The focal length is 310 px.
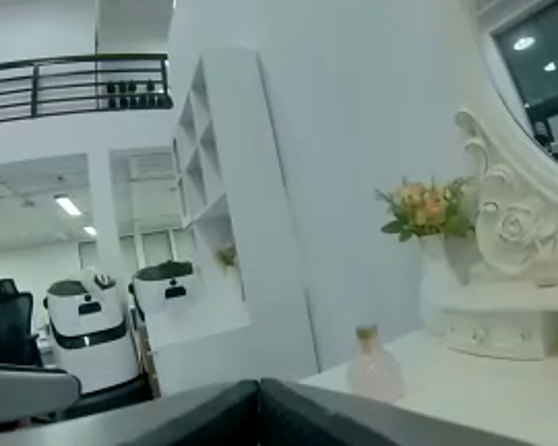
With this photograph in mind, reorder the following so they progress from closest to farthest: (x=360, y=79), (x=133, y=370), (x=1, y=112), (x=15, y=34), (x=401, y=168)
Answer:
1. (x=401, y=168)
2. (x=360, y=79)
3. (x=133, y=370)
4. (x=1, y=112)
5. (x=15, y=34)

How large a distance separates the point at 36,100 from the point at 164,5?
2.222 metres

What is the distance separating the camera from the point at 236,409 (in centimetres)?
9.0

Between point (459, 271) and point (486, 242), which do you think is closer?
point (486, 242)

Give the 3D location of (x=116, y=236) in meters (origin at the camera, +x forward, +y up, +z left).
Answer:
(2.697, -0.121, 1.515)

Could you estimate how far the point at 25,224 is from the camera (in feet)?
12.104

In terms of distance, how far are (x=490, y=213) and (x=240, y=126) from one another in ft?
3.073

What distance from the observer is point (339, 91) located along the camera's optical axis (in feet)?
2.877

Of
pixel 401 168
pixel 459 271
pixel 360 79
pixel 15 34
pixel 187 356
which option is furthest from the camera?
pixel 15 34

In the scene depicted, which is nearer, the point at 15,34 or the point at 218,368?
the point at 218,368

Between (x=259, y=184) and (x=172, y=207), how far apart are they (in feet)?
10.903

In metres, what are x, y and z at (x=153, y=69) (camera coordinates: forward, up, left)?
(3.220, 1.780, 1.414)

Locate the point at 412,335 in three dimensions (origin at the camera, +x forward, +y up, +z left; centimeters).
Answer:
(61.4, -23.6, -28.4)

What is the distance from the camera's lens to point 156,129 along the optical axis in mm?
3012

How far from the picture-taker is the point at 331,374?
50.7 centimetres

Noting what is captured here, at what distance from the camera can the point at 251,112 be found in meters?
1.220

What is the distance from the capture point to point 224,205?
1.362 metres

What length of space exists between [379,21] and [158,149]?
2.788 metres

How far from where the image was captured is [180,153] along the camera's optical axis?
5.891ft

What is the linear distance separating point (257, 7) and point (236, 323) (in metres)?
1.339

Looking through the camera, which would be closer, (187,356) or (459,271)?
(459,271)

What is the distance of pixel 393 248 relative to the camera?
778 millimetres

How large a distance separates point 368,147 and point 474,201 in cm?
34.3
